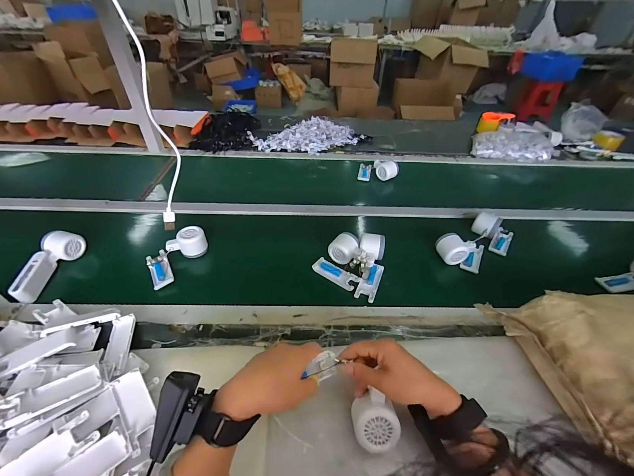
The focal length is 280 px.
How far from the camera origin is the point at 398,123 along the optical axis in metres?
1.359

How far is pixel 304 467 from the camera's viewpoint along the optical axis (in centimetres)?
36.7

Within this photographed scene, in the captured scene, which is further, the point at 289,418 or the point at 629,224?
the point at 629,224

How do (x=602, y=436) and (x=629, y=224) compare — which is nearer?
(x=602, y=436)

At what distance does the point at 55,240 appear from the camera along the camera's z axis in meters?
0.585

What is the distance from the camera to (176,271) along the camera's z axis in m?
0.672

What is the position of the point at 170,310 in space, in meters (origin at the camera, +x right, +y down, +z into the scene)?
(-0.274, 0.137, 0.523)

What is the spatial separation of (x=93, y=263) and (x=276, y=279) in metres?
0.459

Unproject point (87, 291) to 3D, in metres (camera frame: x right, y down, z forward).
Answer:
(-0.503, 0.118, 0.611)

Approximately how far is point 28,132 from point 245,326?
4.120ft

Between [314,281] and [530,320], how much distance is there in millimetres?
553

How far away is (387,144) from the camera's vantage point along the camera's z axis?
111.1 cm

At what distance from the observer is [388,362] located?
34.6 centimetres

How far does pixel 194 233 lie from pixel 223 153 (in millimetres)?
507

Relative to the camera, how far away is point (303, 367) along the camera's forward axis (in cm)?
32.7

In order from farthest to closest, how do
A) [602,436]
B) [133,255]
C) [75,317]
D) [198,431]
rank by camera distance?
[133,255]
[75,317]
[602,436]
[198,431]

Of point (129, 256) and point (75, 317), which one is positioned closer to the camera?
point (75, 317)

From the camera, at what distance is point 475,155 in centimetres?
106.7

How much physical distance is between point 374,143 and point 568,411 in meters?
1.019

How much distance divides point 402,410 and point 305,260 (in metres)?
0.527

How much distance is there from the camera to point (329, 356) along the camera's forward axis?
1.206ft

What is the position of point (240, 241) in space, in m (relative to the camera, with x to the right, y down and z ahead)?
(-0.230, 0.010, 0.839)

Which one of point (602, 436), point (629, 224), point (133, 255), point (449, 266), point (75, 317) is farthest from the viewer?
point (629, 224)
